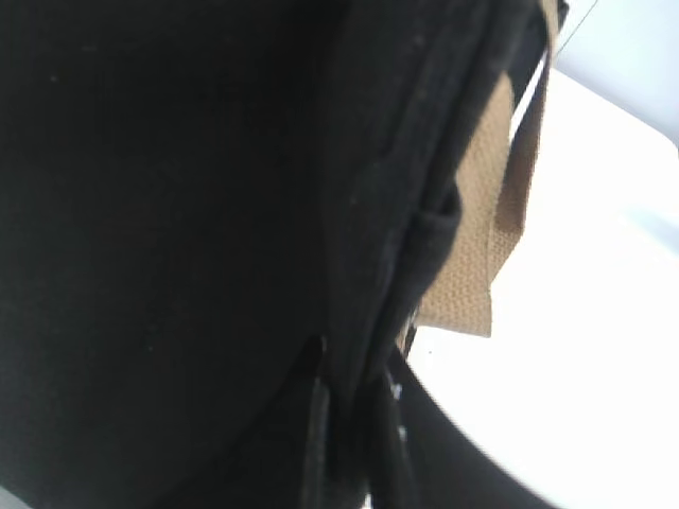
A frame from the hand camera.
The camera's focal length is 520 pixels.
depth of the spot at pixel (441,456) - 7.3 cm.
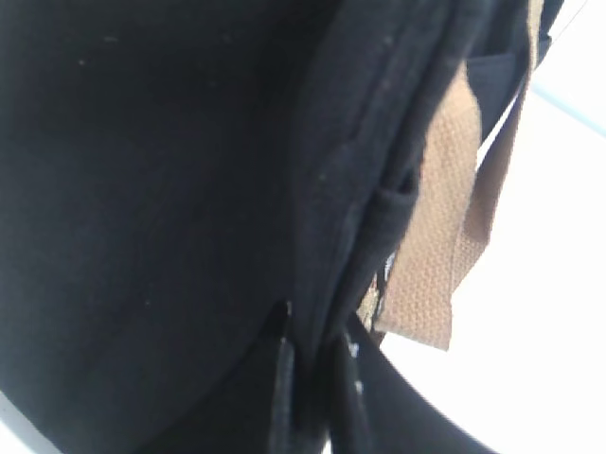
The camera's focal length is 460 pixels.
depth of the spot at pixel (382,436) - 6.5 cm.
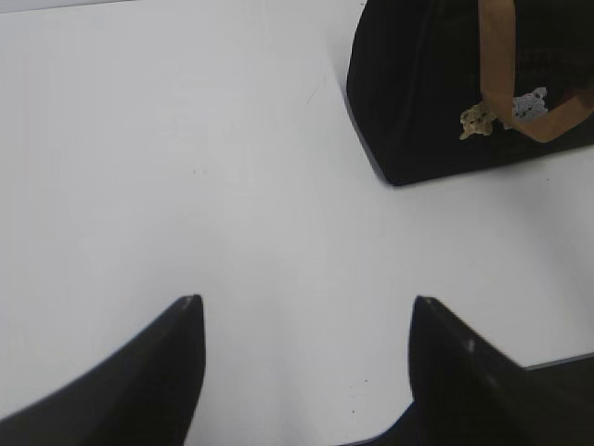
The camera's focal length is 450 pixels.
depth of the spot at pixel (356,215) - 38.3 cm.
